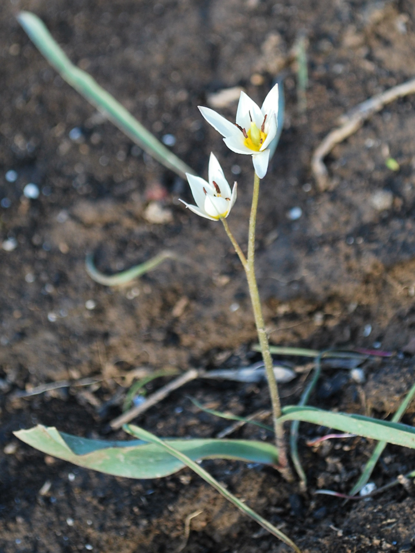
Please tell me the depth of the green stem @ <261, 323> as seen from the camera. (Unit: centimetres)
It's about 27.5cm away.
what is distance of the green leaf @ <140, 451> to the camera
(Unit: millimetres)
Approximately 290mm.
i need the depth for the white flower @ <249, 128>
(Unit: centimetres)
The white flower @ <249, 128> sits about 26.2cm away.
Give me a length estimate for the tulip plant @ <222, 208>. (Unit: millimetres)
Roughly 129mm at its longest.
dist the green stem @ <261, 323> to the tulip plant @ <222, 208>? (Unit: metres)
They're about 0.045m apart.
